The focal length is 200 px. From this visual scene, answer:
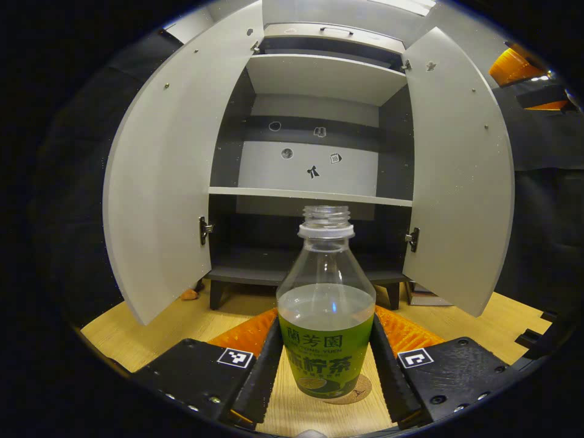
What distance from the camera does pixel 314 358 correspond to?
9.2cm

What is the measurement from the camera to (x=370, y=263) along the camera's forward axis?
46.4cm

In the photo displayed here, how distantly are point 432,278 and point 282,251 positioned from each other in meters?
0.41

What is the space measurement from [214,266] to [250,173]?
0.35 metres

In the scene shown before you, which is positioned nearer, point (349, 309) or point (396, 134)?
point (349, 309)

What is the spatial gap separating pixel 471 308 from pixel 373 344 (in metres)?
0.24

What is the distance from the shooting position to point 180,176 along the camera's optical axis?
258 mm

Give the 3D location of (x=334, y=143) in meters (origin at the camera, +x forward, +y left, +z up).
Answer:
(0.604, -0.137, 0.294)

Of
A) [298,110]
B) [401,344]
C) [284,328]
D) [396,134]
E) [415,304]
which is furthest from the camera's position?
[298,110]

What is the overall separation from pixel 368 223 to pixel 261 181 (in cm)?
38.3

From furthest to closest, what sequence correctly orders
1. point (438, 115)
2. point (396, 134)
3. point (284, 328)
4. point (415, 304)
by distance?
point (396, 134) > point (415, 304) > point (438, 115) > point (284, 328)

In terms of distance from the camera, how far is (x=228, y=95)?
34.2cm

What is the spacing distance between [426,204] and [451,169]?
0.10 metres

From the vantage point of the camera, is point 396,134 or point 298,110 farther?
point 298,110

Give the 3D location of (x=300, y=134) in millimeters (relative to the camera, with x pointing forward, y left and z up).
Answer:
(601, -19, 322)

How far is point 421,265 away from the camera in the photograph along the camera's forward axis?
1.056 feet

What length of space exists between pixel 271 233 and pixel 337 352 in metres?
0.54

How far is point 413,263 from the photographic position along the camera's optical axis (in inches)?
13.71

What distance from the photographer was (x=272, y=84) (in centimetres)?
50.7

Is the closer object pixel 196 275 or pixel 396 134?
pixel 196 275

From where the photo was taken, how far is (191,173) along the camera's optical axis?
290 mm

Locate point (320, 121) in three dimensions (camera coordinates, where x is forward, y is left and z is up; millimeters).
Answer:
(596, -84, 384)

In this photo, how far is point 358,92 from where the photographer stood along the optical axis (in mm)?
505
